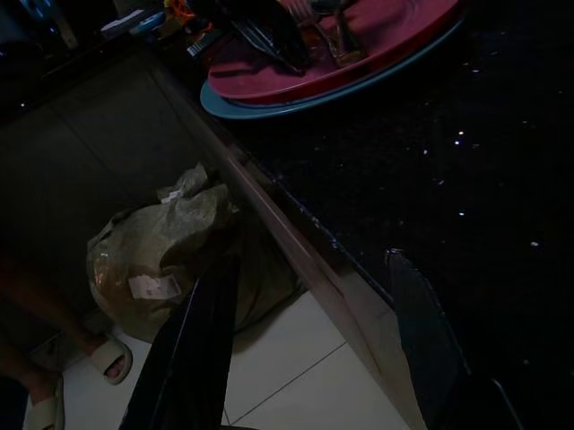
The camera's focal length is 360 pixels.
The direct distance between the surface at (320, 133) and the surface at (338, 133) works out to 0.012 meters.
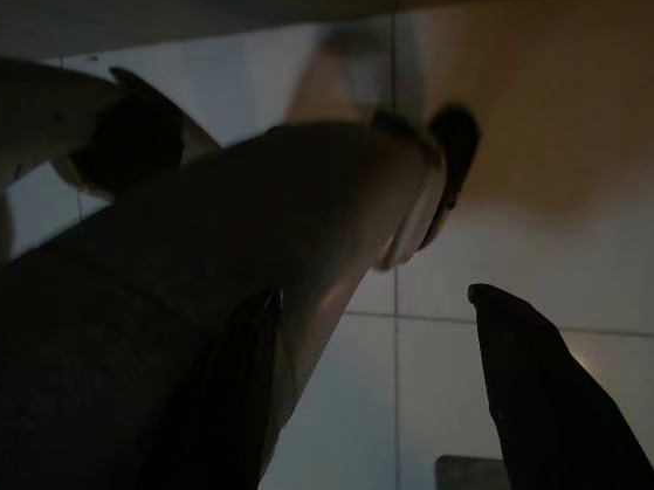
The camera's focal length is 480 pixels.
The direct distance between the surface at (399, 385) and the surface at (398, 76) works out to 0.448 meters.
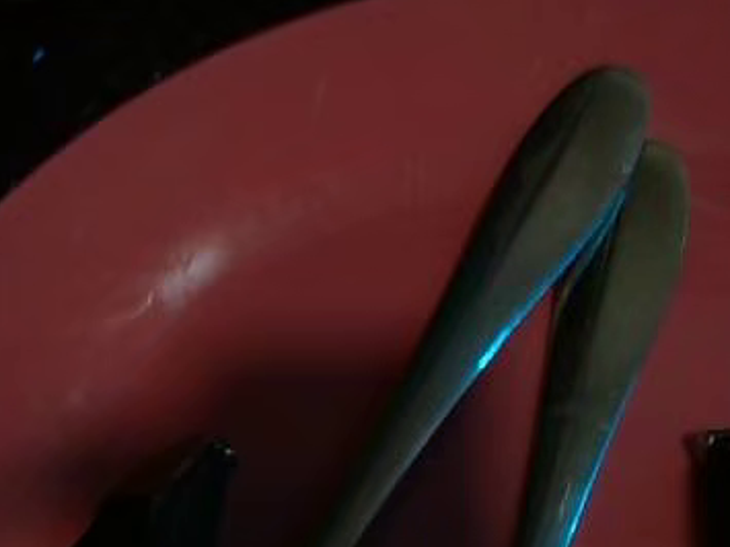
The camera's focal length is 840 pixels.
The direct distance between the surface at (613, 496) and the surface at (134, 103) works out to 0.094 meters.
